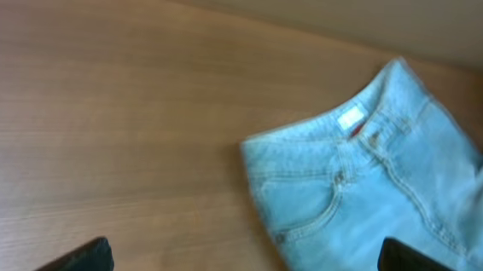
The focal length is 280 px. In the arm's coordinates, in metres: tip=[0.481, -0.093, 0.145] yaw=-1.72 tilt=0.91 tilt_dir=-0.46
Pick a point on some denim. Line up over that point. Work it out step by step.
Denim: at (399, 181)
Where the gripper would land: (176, 261)
Gap right in the image ≈ 0.267 m
Gap up in the image ≈ 0.100 m
Image right, in the arm's axes = (cos(yaw), sin(yaw)) = (cos(-1.72), sin(-1.72)) = (-0.149, -0.989)
Image up, in the arm's axes = (-sin(yaw), cos(yaw)) = (0.989, -0.149)
Move = gap right × image right + gap up × image up = 0.267 × (-0.149, -0.989) + 0.100 × (0.989, -0.149) = (0.059, -0.279) m
Goal = tip + move = (0.481, -0.093) + (0.059, -0.279) = (0.540, -0.372) m
Distance to move = √(0.059² + (-0.279)²) = 0.285 m
Lined up before moving (within 0.02 m)? 0.285 ≥ 0.02, so no
